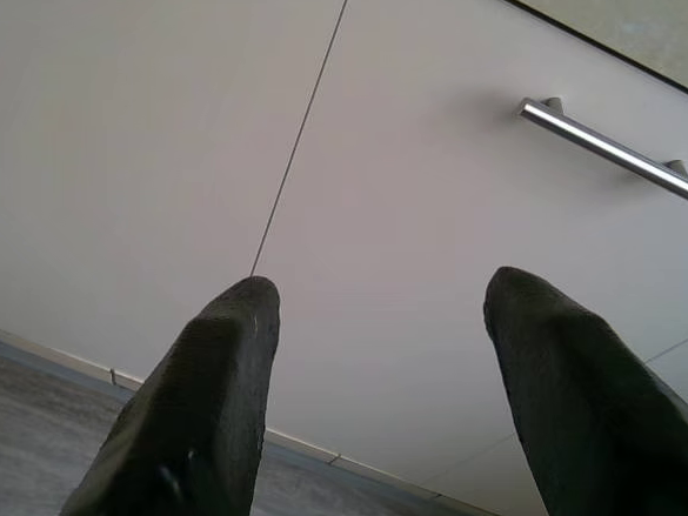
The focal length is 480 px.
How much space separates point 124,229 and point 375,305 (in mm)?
272

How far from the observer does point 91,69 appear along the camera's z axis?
0.356 m

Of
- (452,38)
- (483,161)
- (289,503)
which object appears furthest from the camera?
(289,503)

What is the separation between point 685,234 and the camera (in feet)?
1.117

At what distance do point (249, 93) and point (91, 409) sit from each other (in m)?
0.656

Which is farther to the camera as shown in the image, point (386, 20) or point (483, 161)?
point (483, 161)

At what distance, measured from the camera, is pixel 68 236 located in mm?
518

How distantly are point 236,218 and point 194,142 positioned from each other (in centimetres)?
8.2

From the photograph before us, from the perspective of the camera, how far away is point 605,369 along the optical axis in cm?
6.3

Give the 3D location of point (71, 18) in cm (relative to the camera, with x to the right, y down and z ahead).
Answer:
(-19.0, -16.7, 32.7)

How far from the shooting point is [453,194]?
36.8 cm

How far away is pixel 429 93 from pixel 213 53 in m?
0.152

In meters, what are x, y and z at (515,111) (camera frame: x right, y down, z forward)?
(0.111, -0.095, 0.306)

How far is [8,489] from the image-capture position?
671 mm

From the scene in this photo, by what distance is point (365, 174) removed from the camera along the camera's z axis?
376 millimetres

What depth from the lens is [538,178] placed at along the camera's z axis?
33.8cm

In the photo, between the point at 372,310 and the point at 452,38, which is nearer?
the point at 452,38

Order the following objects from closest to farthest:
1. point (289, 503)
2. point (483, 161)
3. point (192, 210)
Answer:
point (483, 161)
point (192, 210)
point (289, 503)

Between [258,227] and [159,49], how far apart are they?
0.561 ft

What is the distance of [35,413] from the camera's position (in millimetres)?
737

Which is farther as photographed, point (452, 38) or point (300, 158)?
point (300, 158)

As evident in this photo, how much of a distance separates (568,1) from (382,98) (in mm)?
122

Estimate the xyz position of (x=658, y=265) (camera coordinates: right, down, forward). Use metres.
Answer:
(0.244, 0.005, 0.368)
